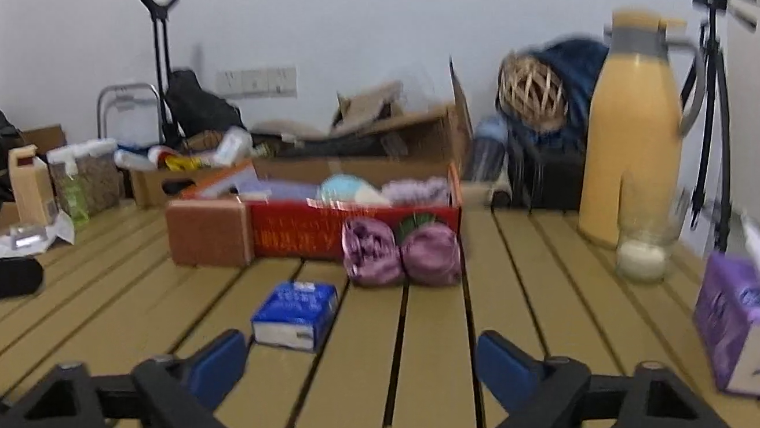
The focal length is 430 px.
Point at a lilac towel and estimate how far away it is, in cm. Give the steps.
Location: (430, 257)
Edges: (343, 251), (459, 251)
Span in pixels = 459 − 343 = 116 px
Real span ≈ 10.9 cm
Depth = focal length × real span / span in pixels = 430 × 10.9 / 116 = 40.4 cm
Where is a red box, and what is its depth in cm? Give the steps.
Location: (285, 228)
Edges: (249, 209), (460, 209)
Span in pixels = 460 − 249 = 211 px
Real span ≈ 22.2 cm
Depth = focal length × real span / span in pixels = 430 × 22.2 / 211 = 45.2 cm
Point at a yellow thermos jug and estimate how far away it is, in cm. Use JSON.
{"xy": [639, 126], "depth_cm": 42.7}
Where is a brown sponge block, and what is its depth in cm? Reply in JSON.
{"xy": [208, 233], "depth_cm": 44.5}
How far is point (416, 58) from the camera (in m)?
1.102
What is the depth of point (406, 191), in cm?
58.4
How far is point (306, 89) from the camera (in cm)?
117.9
